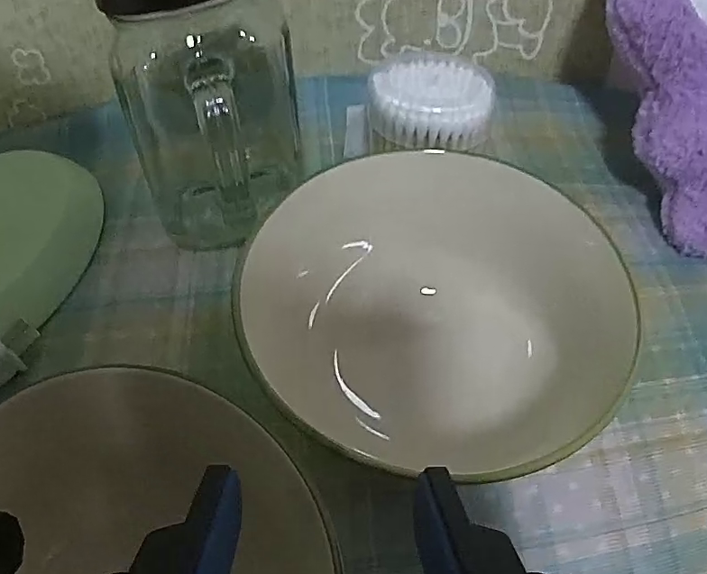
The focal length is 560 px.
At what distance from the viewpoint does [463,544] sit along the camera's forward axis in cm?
8.6

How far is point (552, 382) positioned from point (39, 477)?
0.166 meters

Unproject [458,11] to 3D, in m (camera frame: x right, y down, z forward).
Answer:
(0.067, -0.174, 0.314)

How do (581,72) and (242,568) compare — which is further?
(581,72)

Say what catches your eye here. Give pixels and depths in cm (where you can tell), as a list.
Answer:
- plate (114,536): 15.1 cm
- bowl (438,311): 20.4 cm
- glass jar (199,104)

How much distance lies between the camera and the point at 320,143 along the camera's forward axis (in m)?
0.312

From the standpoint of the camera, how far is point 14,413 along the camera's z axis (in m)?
0.138

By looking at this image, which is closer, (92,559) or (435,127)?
(92,559)

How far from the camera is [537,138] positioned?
1.054ft

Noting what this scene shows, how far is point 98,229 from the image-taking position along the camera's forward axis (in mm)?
276

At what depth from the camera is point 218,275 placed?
256 mm

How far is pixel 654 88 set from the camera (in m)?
0.254

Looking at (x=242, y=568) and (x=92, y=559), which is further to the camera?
(x=92, y=559)

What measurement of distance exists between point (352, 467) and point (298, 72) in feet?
0.832

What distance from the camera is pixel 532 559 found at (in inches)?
6.75

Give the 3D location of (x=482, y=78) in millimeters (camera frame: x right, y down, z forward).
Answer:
(58, -93, 230)

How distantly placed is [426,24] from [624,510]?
290 mm

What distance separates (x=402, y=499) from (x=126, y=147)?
0.873 ft
